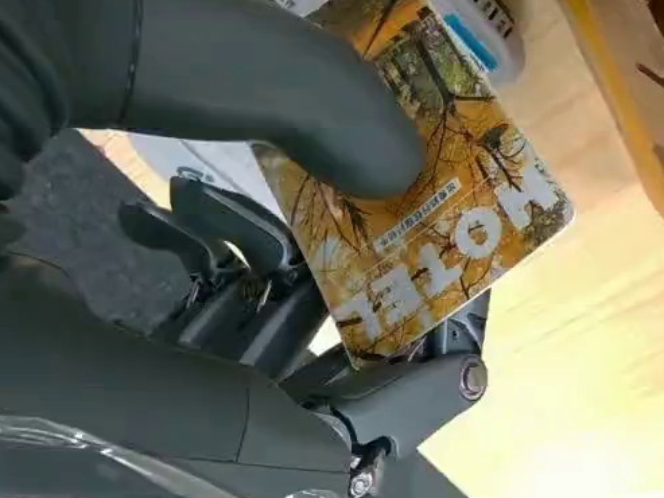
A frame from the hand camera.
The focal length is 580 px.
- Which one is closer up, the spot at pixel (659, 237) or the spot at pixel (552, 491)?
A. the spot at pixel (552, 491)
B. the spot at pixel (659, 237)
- B
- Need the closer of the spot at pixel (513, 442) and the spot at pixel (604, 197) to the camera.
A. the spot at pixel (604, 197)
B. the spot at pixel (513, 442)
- A
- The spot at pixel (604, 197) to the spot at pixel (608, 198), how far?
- 0.2 cm
